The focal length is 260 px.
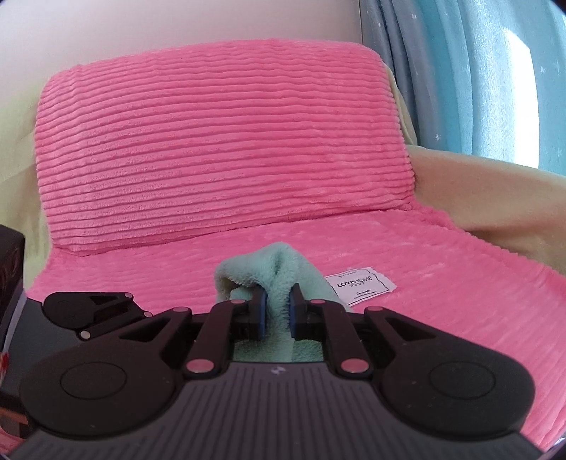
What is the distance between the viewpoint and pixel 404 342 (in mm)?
62

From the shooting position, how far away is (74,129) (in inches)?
16.42

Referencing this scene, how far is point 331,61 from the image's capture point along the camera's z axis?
21.51 inches

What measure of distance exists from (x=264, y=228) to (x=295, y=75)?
1.136 ft

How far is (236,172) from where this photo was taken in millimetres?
514

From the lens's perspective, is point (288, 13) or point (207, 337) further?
point (288, 13)

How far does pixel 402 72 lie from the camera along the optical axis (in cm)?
64.9

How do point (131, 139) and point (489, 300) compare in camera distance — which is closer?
point (489, 300)

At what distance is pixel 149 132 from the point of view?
45.6 cm

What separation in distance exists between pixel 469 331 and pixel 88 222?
670 millimetres

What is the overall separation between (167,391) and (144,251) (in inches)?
19.90

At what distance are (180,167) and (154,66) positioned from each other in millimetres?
245

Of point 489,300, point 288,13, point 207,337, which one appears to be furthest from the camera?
point 288,13

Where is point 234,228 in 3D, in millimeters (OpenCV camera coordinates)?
(-89, 0, 548)

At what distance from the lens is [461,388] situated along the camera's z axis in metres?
0.041

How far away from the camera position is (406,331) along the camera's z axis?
73 mm

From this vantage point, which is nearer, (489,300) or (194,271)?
(489,300)

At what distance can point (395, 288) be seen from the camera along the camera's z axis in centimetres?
30.9

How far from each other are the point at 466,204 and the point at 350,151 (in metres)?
0.291

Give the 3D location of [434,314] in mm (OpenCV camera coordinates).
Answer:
(178, 97, 250)

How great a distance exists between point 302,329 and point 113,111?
0.557 meters

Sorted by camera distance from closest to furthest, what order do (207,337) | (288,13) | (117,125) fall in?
(207,337) < (117,125) < (288,13)

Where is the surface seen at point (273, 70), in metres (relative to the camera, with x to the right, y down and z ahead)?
(-0.007, -0.347, 0.511)
